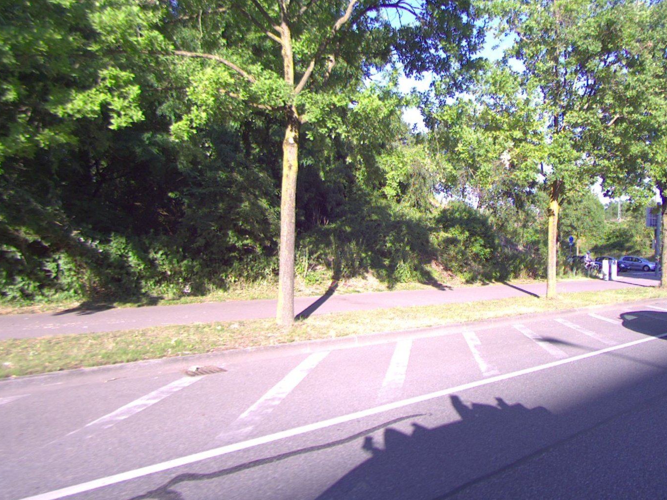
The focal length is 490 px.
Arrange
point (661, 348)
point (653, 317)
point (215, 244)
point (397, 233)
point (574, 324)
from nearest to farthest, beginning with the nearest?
1. point (661, 348)
2. point (574, 324)
3. point (653, 317)
4. point (215, 244)
5. point (397, 233)

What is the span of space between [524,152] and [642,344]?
6.48 m

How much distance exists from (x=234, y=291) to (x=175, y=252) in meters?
1.94

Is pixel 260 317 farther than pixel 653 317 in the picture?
No

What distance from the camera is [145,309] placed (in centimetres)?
1144

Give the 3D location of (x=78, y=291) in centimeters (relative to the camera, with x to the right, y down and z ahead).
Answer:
(-609, 97, 1227)

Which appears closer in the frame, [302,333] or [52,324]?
[302,333]

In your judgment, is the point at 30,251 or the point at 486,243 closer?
the point at 30,251

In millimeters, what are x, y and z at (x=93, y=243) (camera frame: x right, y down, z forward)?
(-5913, -156, 12651)

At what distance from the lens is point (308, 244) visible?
17384 millimetres

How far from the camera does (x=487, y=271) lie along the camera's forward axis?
72.6ft

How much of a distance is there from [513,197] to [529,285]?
15.9 m

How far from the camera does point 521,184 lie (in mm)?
30040

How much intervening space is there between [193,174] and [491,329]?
32.9 ft

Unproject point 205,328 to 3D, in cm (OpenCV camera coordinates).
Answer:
(-232, 138, 910)

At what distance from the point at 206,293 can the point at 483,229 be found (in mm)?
15026

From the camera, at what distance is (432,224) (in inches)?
967

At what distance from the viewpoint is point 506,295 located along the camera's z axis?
51.2ft

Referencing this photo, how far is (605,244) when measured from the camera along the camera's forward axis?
235 ft

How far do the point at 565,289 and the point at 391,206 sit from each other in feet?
31.0

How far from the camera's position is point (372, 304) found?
13053 millimetres

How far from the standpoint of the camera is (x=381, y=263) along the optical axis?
1943 centimetres

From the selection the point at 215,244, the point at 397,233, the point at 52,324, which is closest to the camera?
the point at 52,324
